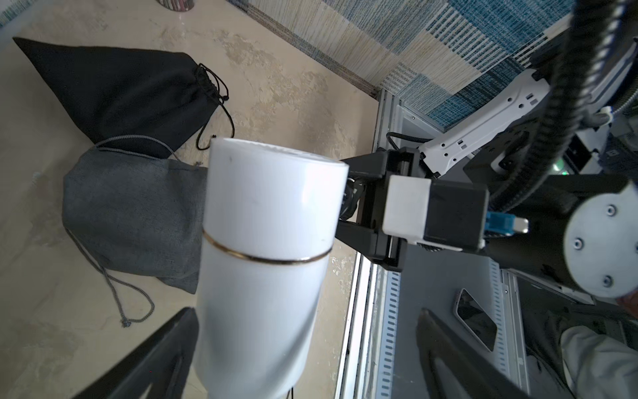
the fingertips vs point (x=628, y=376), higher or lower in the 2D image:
higher
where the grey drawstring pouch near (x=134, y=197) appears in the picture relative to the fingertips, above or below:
above
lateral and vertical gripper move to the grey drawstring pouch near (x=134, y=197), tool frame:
24.4cm left and 5.8cm down
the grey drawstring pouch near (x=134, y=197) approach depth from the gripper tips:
21.6cm
